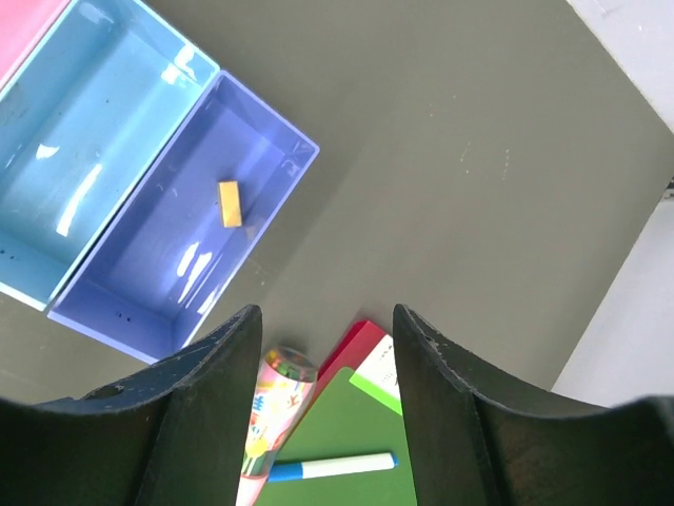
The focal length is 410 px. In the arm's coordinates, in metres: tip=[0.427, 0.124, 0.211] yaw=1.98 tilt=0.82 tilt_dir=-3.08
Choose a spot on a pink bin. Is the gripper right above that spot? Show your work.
Pink bin: pixel (26, 20)
Spot straight below the gripper: (246, 255)
Gap right in the picture ≈ -0.135 m
Gap up in the picture ≈ 0.152 m
Picture right, in the arm's axes = (cos(yaw), sin(yaw)) = (cos(1.98), sin(1.98)) = (-0.398, 0.917)
Picture up, in the arm's axes = (-sin(yaw), cos(yaw)) = (-0.917, -0.398)
Move = gap right × picture right + gap up × picture up = -0.135 × (-0.398, 0.917) + 0.152 × (-0.917, -0.398) = (-0.086, -0.184) m
Target = tip + move = (0.427, 0.124) + (-0.086, -0.184) = (0.341, -0.060) m
Length of the move = √((-0.086)² + (-0.184)²) = 0.203 m
Lined up (within 0.02 m)? 0.203 ≥ 0.02, so no
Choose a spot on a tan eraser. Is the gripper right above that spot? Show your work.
Tan eraser: pixel (228, 189)
Spot straight below the gripper: (246, 255)
Gap right in the picture ≈ -0.016 m
Gap up in the picture ≈ 0.051 m
Picture right, in the arm's axes = (cos(yaw), sin(yaw)) = (cos(1.98), sin(1.98)) = (-0.398, 0.917)
Picture up, in the arm's axes = (-sin(yaw), cos(yaw)) = (-0.917, -0.398)
Move = gap right × picture right + gap up × picture up = -0.016 × (-0.398, 0.917) + 0.051 × (-0.917, -0.398) = (-0.040, -0.035) m
Target = tip + move = (0.427, 0.124) + (-0.040, -0.035) = (0.387, 0.089) m
Length of the move = √((-0.040)² + (-0.035)²) = 0.053 m
Lined up (within 0.02 m)? 0.053 ≥ 0.02, so no
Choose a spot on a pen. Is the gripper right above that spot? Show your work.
Pen: pixel (289, 471)
Spot straight below the gripper: (246, 255)
Gap right in the picture ≈ 0.031 m
Gap up in the picture ≈ -0.183 m
Picture right, in the arm's axes = (cos(yaw), sin(yaw)) = (cos(1.98), sin(1.98)) = (-0.398, 0.917)
Picture up, in the arm's axes = (-sin(yaw), cos(yaw)) = (-0.917, -0.398)
Move = gap right × picture right + gap up × picture up = 0.031 × (-0.398, 0.917) + (-0.183) × (-0.917, -0.398) = (0.155, 0.101) m
Target = tip + move = (0.427, 0.124) + (0.155, 0.101) = (0.582, 0.225) m
Length of the move = √(0.155² + 0.101²) = 0.185 m
Lined up (within 0.02 m)? 0.185 ≥ 0.02, so no
